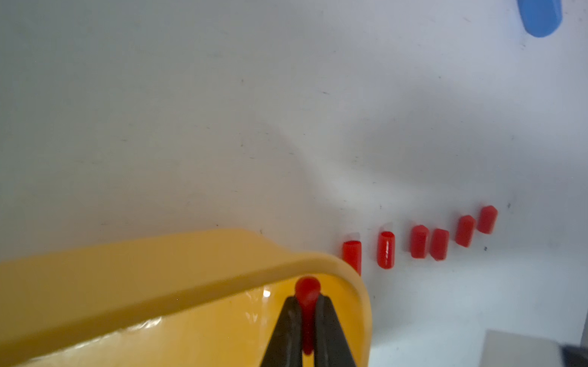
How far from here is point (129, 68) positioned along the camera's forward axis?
0.363ft

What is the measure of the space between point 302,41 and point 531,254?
1.078ft

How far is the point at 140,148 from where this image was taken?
11.8 centimetres

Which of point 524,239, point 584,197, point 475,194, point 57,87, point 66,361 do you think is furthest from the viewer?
point 584,197

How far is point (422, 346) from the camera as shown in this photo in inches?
8.77

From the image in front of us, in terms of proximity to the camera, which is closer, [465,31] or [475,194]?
[465,31]

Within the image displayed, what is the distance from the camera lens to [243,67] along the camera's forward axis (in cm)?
12.6

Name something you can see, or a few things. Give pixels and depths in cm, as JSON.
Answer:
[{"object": "worktop", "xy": [188, 99], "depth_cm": 12.1}, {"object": "screw protection sleeves", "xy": [386, 250], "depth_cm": 17.6}]

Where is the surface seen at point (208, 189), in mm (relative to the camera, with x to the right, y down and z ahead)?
(-43, 2, 132)

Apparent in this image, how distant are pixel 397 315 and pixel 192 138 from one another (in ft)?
0.639

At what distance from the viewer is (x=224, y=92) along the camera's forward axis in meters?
0.126

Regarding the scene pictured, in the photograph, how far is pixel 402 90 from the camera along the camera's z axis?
164 mm

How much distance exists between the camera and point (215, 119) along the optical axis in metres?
0.127

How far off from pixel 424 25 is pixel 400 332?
22.1cm

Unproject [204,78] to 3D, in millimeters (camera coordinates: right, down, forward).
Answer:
(-42, -47, 121)

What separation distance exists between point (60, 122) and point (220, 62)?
68mm

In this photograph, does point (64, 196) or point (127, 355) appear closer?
point (64, 196)

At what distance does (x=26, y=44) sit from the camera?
9.9cm
